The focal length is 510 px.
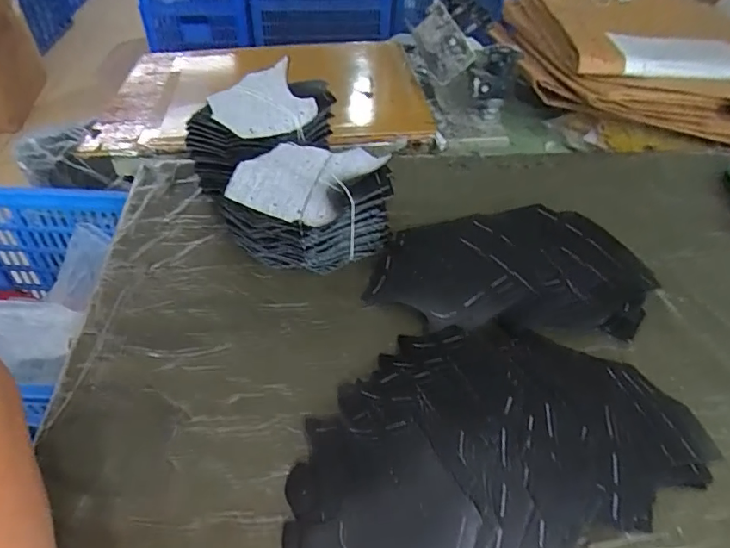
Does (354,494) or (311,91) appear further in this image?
(311,91)

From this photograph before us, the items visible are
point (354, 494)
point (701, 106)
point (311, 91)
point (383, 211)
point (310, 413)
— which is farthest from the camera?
point (701, 106)

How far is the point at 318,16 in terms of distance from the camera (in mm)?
2297

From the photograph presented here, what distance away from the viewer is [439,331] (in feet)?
1.413

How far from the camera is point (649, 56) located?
2.487ft

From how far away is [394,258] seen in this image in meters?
0.488

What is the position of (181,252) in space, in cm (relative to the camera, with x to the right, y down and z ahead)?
(-18.1, -2.2, 49.7)

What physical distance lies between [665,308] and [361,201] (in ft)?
0.998

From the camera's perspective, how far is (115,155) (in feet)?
2.169

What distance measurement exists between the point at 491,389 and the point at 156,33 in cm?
251.6

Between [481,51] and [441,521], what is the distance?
1.935 feet

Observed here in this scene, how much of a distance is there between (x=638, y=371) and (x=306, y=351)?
28.0cm

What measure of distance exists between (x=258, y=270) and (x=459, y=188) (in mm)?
265

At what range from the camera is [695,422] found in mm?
400

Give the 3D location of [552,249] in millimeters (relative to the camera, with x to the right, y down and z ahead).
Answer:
(170, -22, 458)

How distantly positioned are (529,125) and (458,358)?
52.9 cm

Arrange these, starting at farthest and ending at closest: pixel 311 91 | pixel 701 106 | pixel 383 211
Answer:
pixel 701 106
pixel 311 91
pixel 383 211

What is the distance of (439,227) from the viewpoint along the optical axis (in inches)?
19.25

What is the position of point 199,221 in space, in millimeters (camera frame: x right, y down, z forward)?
(-174, -56, 532)

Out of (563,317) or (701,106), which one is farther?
(701,106)

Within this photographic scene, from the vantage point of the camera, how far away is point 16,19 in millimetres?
2172

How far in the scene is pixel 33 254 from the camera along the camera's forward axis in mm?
971

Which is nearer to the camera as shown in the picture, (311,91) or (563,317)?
(563,317)
